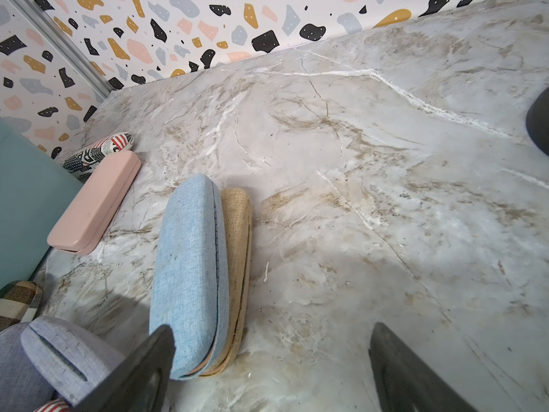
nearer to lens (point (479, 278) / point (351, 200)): Point (479, 278).
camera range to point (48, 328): 0.19 metres.
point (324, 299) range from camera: 0.19 metres.
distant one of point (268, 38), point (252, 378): Point (268, 38).
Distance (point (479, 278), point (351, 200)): 0.11 metres.
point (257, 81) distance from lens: 0.41 metres.
